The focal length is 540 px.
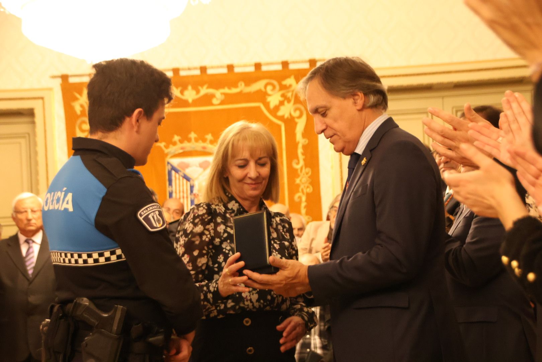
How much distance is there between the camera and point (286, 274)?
201 centimetres

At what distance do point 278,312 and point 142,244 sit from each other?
0.95 meters

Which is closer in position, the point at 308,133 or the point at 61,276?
the point at 61,276

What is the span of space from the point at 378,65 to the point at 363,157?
16.4 ft

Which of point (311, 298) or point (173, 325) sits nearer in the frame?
point (173, 325)

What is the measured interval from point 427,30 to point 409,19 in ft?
0.87

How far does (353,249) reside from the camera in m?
1.93

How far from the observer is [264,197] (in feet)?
9.11

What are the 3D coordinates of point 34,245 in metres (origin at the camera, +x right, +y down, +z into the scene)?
(-2.20, 0.60, 5.04)

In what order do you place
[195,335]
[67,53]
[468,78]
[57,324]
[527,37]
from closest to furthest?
[527,37] → [57,324] → [195,335] → [67,53] → [468,78]

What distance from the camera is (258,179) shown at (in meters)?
2.61

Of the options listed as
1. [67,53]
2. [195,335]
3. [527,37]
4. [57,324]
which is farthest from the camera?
[67,53]

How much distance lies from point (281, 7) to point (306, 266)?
18.0ft

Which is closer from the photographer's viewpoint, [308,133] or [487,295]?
[487,295]

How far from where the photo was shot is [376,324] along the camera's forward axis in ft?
5.98

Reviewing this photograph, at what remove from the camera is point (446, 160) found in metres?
2.62

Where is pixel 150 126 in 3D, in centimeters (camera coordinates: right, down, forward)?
(-43, -19, 194)

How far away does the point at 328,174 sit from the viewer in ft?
22.2

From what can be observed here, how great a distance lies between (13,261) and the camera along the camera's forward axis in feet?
15.9

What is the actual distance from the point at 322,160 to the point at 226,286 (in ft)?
15.4

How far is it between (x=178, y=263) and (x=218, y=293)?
20.5 inches

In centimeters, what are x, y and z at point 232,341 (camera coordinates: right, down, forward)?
(-17, 69, 233)

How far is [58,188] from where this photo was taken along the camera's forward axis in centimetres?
181
